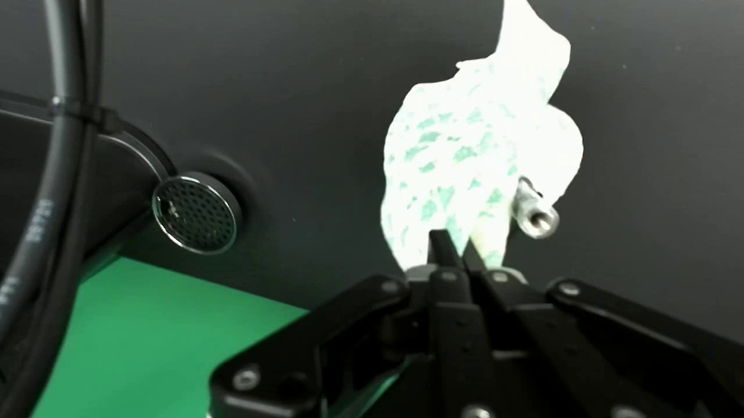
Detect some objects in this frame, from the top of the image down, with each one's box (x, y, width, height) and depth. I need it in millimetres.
round metal mesh strainer: [152, 172, 90, 83], 426 mm
green sheet: [34, 259, 271, 159], 643 mm

